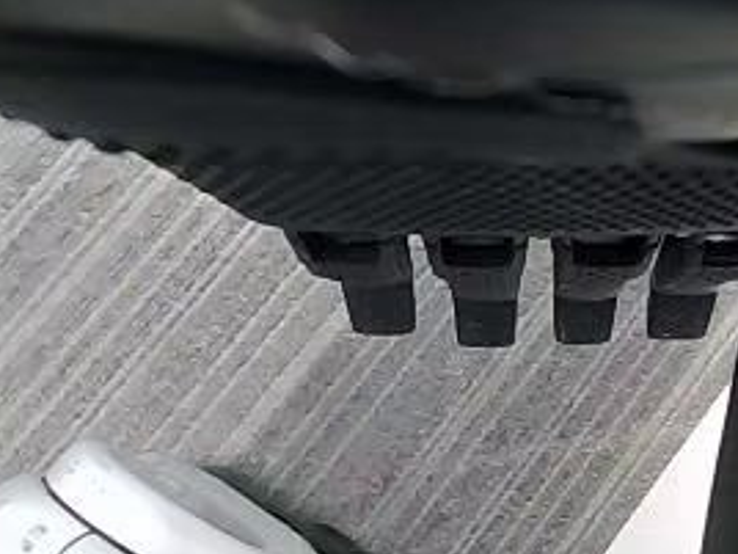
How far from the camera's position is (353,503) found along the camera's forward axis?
1.919 feet

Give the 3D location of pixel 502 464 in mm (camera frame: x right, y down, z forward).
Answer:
(97, 138, 596)

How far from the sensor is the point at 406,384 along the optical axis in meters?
0.600

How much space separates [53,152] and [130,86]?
23.41 inches

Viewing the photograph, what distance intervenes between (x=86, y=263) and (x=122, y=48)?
57.7 cm

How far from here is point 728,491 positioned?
0.203 ft

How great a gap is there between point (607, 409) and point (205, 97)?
0.593 m

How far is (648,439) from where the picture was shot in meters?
0.613

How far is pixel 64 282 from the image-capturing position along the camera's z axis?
61.0cm

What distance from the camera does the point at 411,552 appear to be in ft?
1.908

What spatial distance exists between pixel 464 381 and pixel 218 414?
6.78 inches

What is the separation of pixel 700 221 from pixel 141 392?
55.9cm

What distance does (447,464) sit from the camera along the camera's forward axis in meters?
0.593

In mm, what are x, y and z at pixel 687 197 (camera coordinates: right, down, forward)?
(28, -7, 71)

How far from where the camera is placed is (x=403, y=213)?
84 mm

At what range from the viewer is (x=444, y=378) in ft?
1.978

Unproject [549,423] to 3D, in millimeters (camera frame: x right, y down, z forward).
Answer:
(134, 109, 605)

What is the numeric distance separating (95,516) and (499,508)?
337 millimetres
